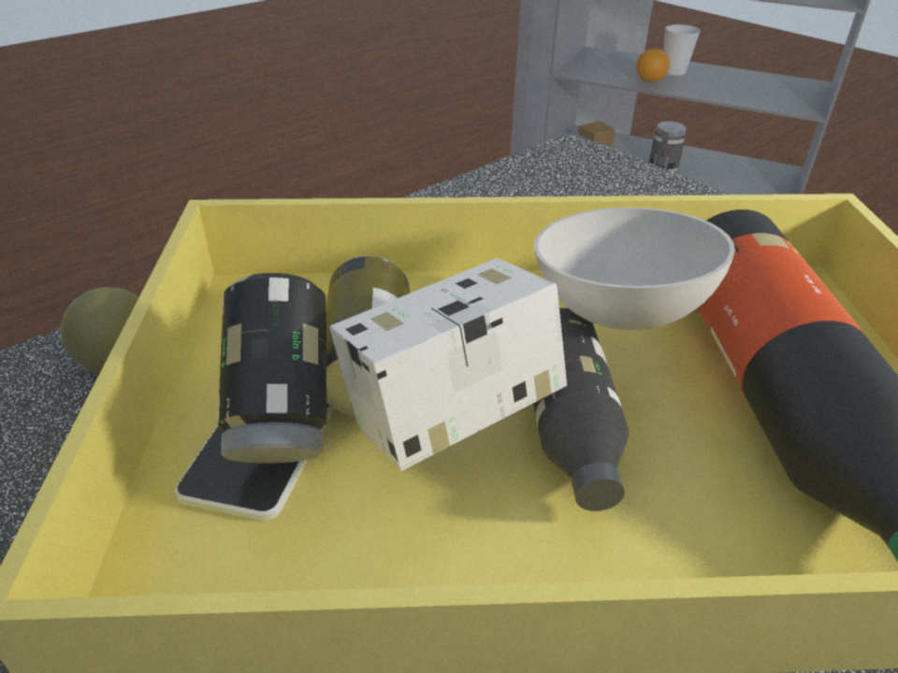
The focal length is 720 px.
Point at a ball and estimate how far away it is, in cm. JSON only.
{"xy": [95, 325], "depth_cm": 51.8}
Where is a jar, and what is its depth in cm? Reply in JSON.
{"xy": [272, 369], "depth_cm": 42.9}
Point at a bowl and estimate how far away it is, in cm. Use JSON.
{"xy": [633, 262], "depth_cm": 57.3}
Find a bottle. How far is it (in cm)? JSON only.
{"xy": [585, 419], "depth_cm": 44.8}
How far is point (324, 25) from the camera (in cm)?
449.0
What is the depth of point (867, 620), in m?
0.351
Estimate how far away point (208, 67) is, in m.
3.826
